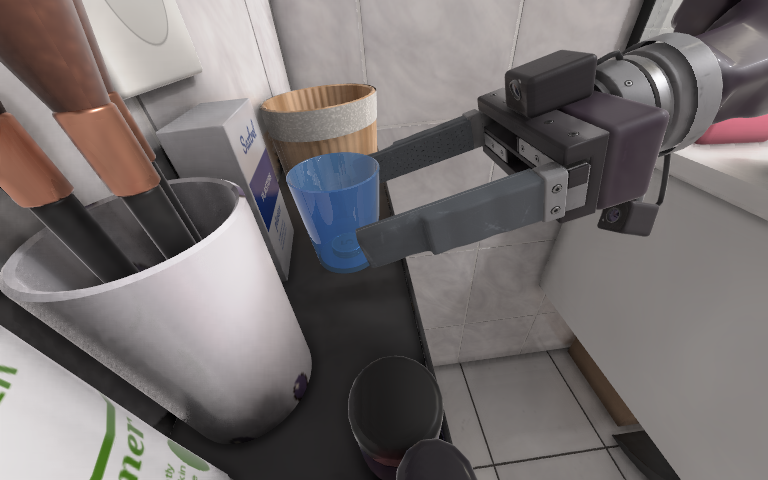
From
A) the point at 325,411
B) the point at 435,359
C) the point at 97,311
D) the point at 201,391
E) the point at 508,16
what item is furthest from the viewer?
the point at 435,359

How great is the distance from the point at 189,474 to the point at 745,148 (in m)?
0.697

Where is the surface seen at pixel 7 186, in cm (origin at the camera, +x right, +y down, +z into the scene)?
(-8.7, -1.2, 6.5)

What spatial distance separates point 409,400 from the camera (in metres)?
0.097

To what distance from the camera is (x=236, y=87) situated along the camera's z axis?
25.1cm

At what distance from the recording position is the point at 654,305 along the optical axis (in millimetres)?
489

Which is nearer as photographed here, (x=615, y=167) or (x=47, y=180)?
(x=47, y=180)

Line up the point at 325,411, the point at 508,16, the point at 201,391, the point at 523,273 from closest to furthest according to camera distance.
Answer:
1. the point at 201,391
2. the point at 325,411
3. the point at 508,16
4. the point at 523,273

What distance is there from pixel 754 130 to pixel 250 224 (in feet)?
2.224

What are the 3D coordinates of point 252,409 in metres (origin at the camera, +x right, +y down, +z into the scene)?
(-0.054, 0.069, 0.114)

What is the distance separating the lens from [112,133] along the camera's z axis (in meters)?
0.063

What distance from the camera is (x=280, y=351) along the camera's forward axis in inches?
4.54

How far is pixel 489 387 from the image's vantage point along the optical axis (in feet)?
3.300

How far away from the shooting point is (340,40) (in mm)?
427

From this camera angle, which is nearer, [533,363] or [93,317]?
[93,317]

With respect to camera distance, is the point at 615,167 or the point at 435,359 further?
the point at 435,359

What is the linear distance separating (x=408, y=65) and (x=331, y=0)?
0.461ft

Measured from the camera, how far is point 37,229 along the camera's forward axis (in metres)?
0.089

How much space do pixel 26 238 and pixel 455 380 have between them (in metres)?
1.144

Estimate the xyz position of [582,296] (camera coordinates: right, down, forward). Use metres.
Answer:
(0.468, 0.133, 0.659)

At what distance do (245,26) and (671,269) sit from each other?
27.07 inches

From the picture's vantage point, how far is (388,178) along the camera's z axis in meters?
0.236

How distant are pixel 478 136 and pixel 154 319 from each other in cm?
22.9
